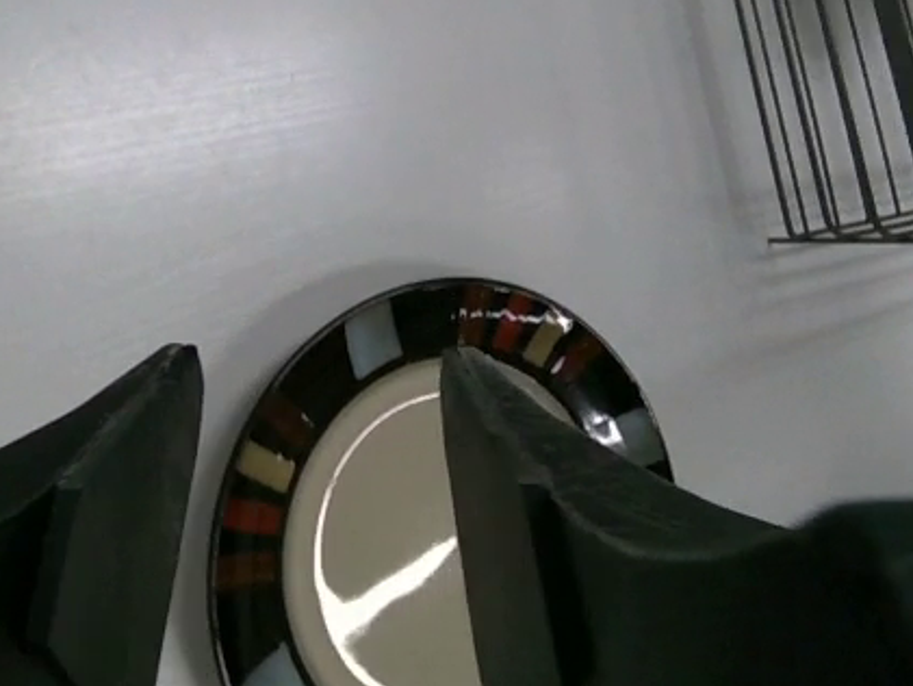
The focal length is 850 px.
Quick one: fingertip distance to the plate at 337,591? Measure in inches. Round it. 8 inches.
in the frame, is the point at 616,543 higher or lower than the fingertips Lower.
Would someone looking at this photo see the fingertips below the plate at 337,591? No.
